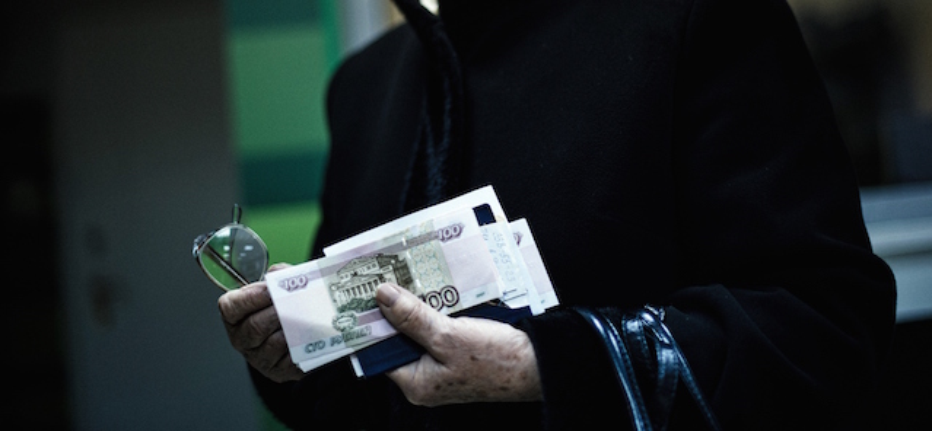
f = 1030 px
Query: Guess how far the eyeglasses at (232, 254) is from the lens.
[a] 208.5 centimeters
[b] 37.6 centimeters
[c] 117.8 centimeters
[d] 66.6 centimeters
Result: d
